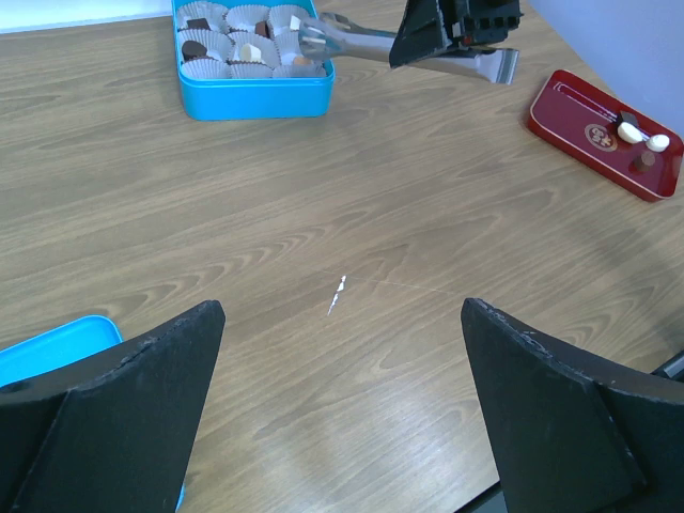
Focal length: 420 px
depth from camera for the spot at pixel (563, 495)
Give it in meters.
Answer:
0.083 meters from the camera.
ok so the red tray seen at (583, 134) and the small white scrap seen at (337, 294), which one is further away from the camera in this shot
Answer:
Farther: the red tray
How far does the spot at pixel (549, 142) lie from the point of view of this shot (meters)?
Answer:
0.624 meters.
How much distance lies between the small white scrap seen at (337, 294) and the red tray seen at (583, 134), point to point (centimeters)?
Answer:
approx 49.2 centimeters
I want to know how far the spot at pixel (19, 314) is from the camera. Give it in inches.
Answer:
Around 14.7 inches.
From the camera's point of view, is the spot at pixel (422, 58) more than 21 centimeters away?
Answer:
Yes.
